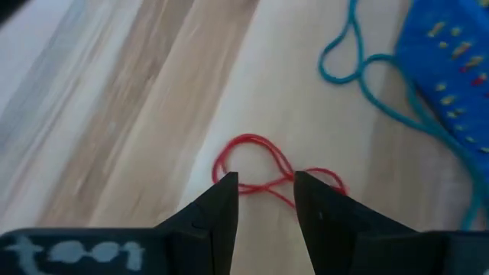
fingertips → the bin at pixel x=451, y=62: 9.5 cm
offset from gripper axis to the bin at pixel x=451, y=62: right: 7.9 cm, then up: 5.1 cm
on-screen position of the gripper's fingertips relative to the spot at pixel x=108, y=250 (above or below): above
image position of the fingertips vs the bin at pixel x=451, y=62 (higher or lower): lower
